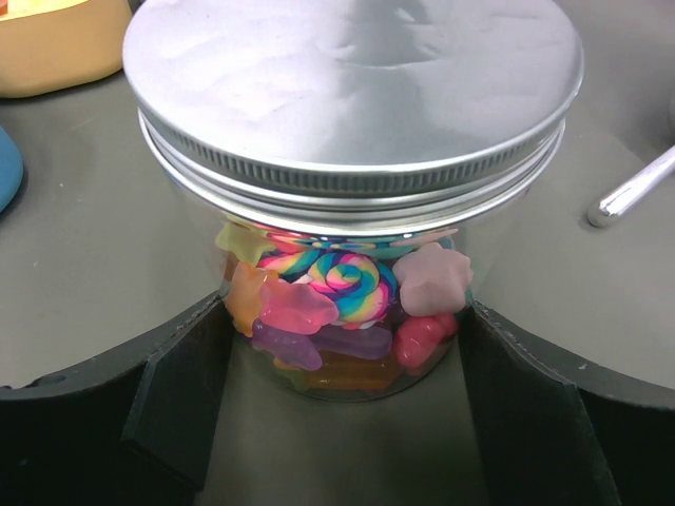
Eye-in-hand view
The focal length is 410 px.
Say whether the jar is less than 8 inches from the pincer tips. yes
my fingertips and the metal lid, less than 8 inches apart? yes
